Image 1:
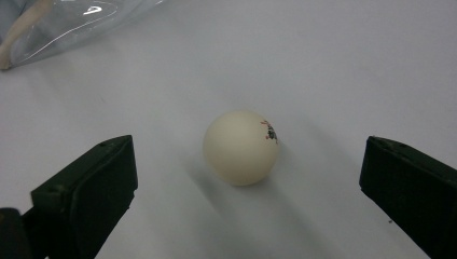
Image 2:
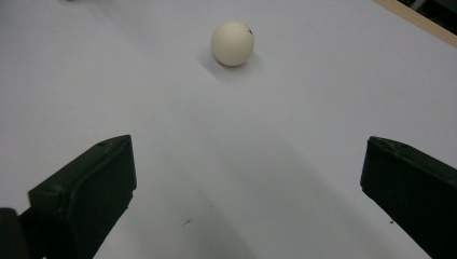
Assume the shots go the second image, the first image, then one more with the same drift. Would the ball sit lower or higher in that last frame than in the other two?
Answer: Lower
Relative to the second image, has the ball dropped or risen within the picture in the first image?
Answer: Dropped
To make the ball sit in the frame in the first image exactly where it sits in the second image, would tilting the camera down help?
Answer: Yes
